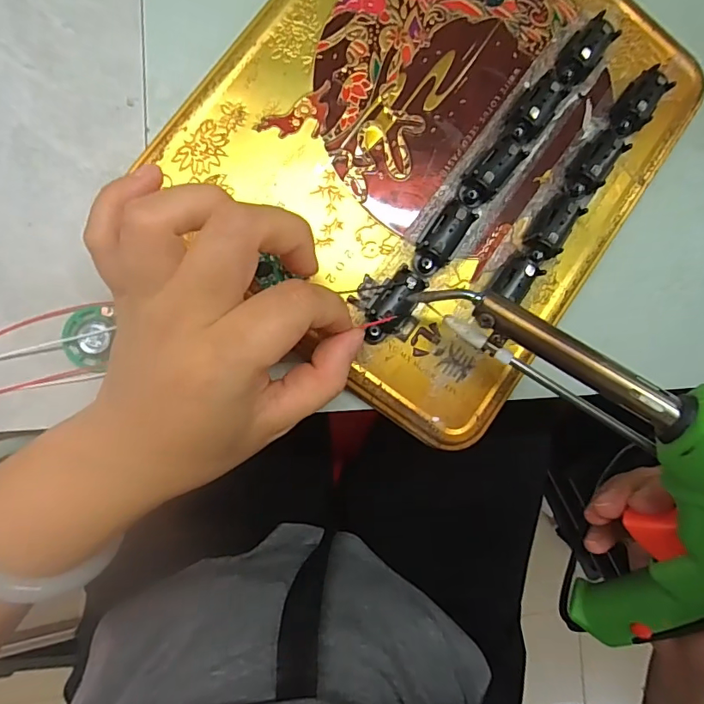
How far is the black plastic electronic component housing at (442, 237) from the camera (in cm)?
21.9
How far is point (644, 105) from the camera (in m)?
0.229
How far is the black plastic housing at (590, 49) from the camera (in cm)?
23.1
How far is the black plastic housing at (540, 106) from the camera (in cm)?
22.6
